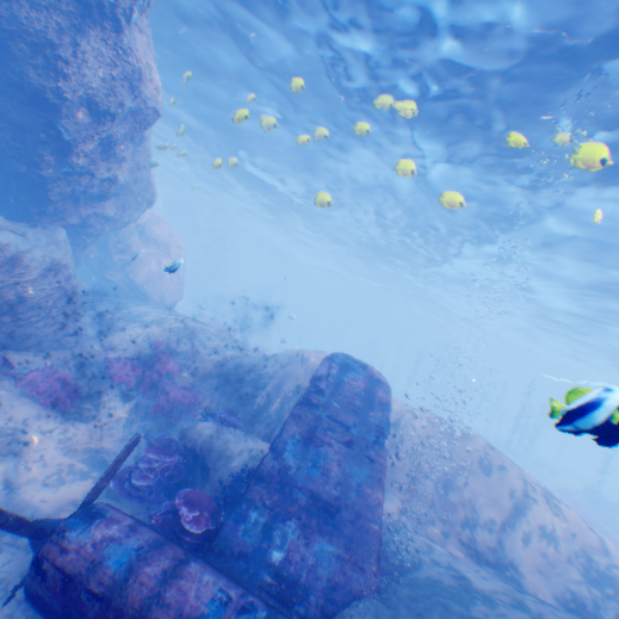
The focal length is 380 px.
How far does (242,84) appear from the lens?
16538mm

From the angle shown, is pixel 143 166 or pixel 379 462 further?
pixel 143 166

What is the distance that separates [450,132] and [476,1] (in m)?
5.48

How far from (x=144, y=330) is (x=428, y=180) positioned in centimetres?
1453

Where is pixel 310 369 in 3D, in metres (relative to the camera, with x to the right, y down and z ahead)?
(-0.01, 1.94, 12.75)

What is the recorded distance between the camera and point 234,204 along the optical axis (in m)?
43.5

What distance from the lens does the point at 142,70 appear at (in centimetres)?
1061

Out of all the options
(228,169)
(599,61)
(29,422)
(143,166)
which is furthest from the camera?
(228,169)

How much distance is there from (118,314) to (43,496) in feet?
35.6

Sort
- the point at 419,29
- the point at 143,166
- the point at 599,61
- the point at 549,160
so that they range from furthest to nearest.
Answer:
the point at 143,166 > the point at 549,160 > the point at 419,29 > the point at 599,61

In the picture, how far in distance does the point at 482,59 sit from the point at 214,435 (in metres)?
12.1

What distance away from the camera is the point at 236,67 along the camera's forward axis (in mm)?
15405

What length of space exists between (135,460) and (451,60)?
43.6 feet

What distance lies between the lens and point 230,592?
4.82 metres

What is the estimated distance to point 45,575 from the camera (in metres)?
4.74

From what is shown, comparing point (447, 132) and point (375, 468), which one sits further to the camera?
point (447, 132)

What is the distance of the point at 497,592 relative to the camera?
6.14m

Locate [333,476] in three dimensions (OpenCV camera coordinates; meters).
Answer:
(0.43, 3.20, 7.55)

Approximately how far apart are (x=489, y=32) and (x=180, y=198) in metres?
43.8

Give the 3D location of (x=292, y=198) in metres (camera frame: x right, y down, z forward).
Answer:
(-1.47, -9.21, 31.08)

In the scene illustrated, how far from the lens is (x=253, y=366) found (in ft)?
43.6

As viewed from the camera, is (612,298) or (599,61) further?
(612,298)

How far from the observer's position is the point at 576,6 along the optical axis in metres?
8.14
